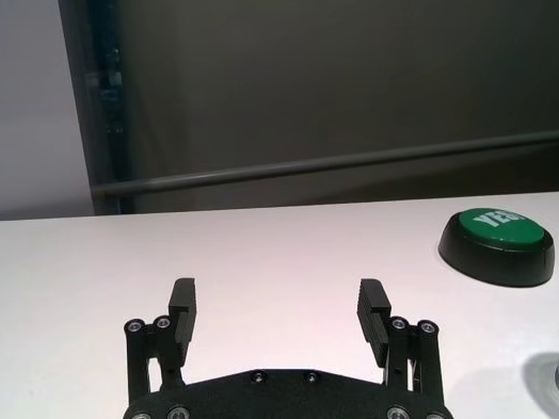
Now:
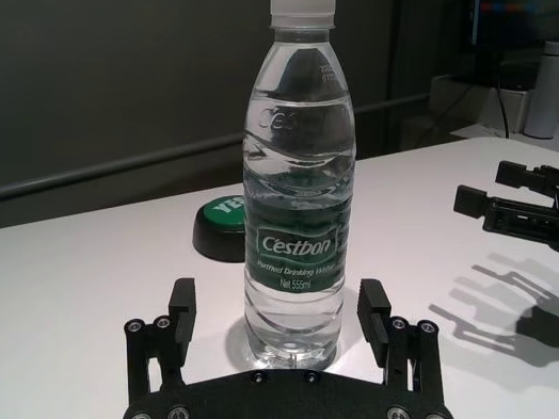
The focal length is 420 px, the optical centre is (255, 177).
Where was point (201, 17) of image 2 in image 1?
[410, 17]
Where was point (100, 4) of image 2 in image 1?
[314, 3]
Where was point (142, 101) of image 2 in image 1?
[339, 102]
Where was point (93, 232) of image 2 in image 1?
[321, 226]
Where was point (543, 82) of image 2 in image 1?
out of view
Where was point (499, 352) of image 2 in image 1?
out of view
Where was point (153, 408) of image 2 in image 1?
on the gripper
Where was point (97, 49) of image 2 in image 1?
[304, 48]
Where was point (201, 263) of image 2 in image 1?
[454, 278]
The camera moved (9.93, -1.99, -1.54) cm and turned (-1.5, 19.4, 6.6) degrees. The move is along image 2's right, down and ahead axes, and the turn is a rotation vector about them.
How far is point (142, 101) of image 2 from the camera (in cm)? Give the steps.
In image 1: (339, 102)
Lens distortion: small
Without the rotation = (339, 102) rotated by (1.5, -19.4, -6.6) degrees = (186, 90)
Disparity in x = 186 - 142 = 44 px
Pixels from centre = 186 - 255 = -69 px
Depth = (focal length * move right - pixels from centre * move ahead) / disparity = (420 * 9.93 - (-69) * (-1.54)) / 44 = (4170.6 - 106.26) / 44 = 4064.34 / 44 = 92.4 cm
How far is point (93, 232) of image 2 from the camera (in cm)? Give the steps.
In image 1: (321, 226)
Lens distortion: small
Without the rotation = (321, 226) rotated by (1.5, -19.4, -6.6) degrees = (182, 215)
Disparity in x = 182 - 93 = 89 px
Pixels from centre = 182 - 255 = -73 px
Depth = (focal length * move right - pixels from centre * move ahead) / disparity = (420 * 9.93 - (-73) * (-1.54)) / 89 = (4170.6 - 112.42) / 89 = 4058.18 / 89 = 45.6 cm
